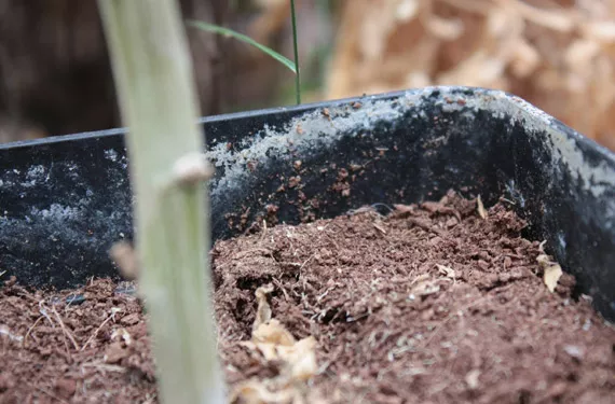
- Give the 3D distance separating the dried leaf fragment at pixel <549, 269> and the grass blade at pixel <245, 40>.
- 16.6cm.
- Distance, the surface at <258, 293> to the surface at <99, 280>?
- 8.0cm.
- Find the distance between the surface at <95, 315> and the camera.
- 39.1cm.
